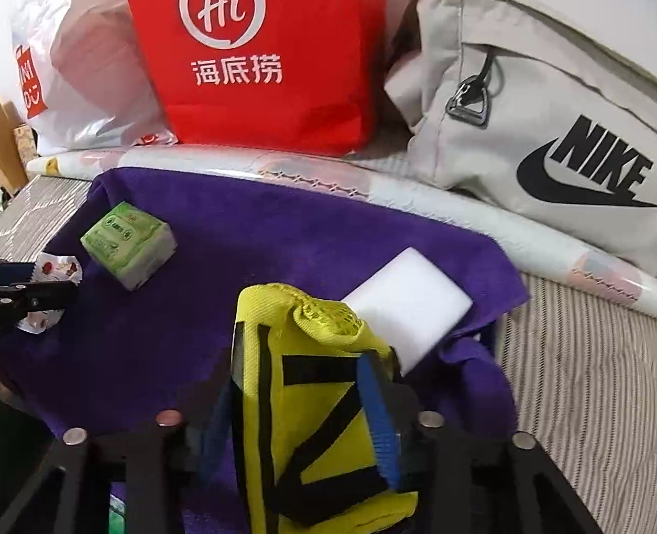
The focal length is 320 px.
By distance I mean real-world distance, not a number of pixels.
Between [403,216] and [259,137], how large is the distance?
174mm

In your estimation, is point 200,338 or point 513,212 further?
point 513,212

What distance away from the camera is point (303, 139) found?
28.3cm

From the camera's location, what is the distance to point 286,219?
0.221m

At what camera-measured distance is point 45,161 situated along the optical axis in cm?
30.1

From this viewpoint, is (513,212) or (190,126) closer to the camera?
(513,212)

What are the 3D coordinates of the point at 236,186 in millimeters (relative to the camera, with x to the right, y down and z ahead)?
(-67, -60, 226)

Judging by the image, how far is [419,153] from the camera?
24.6cm

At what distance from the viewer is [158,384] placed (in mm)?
166

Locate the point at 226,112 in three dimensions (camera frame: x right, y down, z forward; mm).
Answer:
(-97, -153, 281)

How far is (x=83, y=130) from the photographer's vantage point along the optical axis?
0.884 feet

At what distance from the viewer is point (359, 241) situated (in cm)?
20.9

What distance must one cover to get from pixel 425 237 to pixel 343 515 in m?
0.160

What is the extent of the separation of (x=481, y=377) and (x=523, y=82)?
0.193 metres

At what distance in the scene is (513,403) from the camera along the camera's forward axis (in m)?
0.123

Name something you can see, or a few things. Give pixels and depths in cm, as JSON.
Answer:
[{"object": "grey Nike bag", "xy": [556, 128], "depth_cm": 16.7}, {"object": "white sponge block", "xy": [409, 306], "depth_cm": 15.3}, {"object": "yellow pouch", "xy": [320, 416], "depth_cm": 11.1}]

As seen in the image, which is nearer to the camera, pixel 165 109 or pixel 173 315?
pixel 173 315

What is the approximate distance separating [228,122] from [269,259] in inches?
6.51
